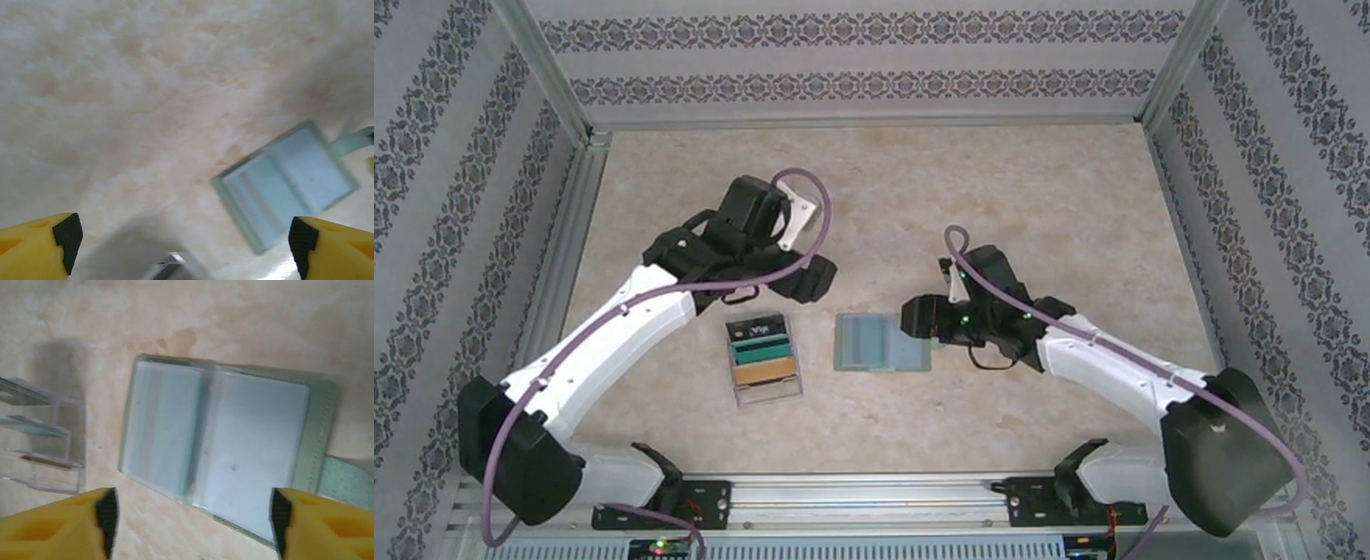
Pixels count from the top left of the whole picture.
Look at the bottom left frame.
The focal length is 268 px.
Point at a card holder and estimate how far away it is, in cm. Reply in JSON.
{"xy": [220, 439], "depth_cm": 17.9}
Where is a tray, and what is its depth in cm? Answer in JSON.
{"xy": [40, 439], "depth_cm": 32.1}
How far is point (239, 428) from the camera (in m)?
0.171
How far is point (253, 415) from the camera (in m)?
0.167
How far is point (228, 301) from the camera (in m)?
0.185
